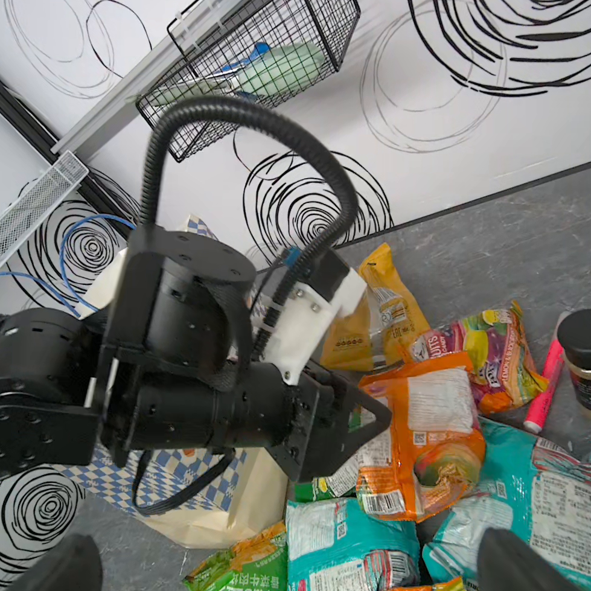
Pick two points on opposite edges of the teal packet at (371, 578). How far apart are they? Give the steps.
Real size: about 12.2 cm
Opposite edges: (288, 578), (418, 578)
Size in pixels = 418 - 288 = 130 px
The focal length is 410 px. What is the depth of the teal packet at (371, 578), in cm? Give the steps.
Depth = focal length * real size / size in pixels = 410 * 12.2 / 130 = 38.5 cm
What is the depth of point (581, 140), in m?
0.566
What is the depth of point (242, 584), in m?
0.389
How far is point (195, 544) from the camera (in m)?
0.494
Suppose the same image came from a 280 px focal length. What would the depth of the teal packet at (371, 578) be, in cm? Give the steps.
Depth = focal length * real size / size in pixels = 280 * 12.2 / 130 = 26.3 cm
